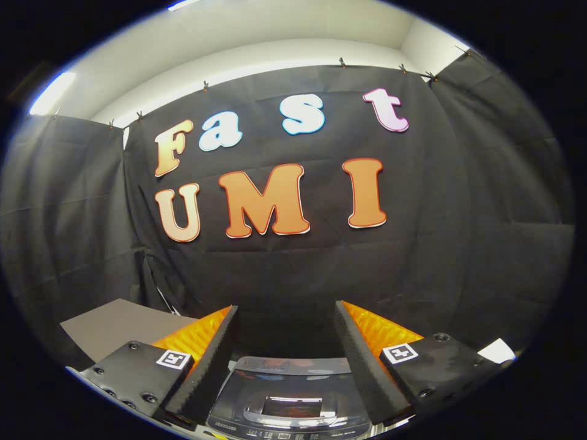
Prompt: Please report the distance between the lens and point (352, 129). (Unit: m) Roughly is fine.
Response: 0.74 m

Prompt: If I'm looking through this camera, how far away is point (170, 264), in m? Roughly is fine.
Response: 0.96 m

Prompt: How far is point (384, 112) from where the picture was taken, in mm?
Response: 706 mm

